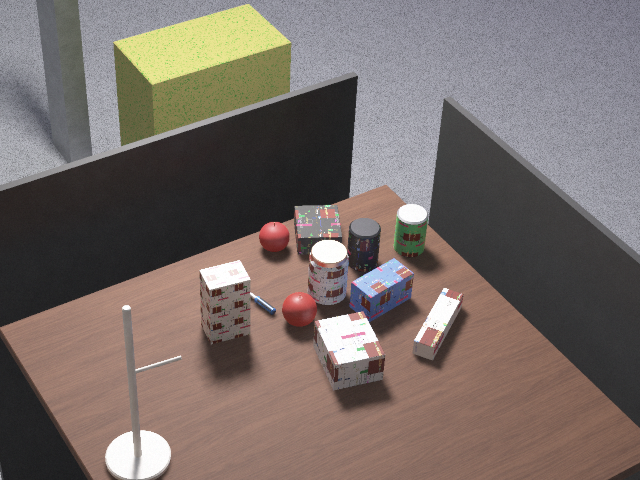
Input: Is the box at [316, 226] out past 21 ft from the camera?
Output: no
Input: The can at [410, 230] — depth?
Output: 9.9 ft
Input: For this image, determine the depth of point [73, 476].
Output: 11.7 ft
